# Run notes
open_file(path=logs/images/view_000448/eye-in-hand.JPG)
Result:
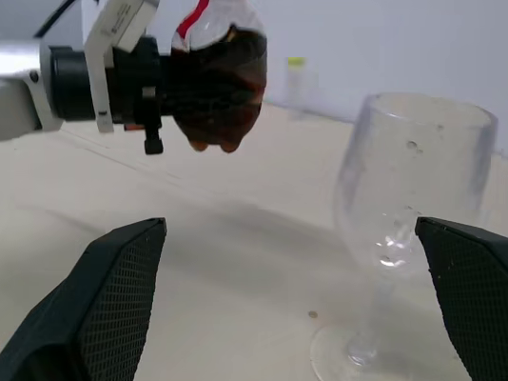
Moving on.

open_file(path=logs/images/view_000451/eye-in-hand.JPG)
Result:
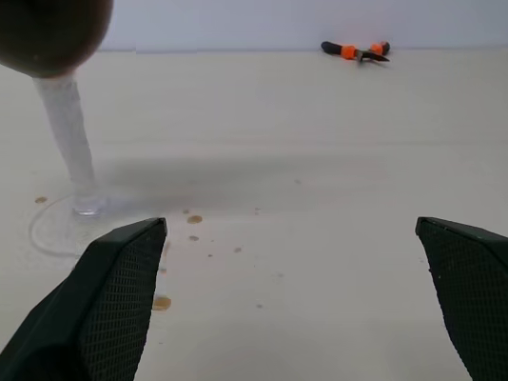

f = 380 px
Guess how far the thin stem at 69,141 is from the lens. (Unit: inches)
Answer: About 7 inches.
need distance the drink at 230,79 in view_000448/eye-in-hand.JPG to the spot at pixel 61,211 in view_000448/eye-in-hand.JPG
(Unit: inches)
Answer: About 11 inches.
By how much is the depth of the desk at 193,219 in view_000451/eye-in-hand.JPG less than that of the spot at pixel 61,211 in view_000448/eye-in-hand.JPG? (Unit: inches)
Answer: 7 inches.
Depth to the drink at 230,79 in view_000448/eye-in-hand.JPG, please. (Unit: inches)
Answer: About 10 inches.
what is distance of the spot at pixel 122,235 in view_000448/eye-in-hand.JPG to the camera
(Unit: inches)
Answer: About 3 inches.
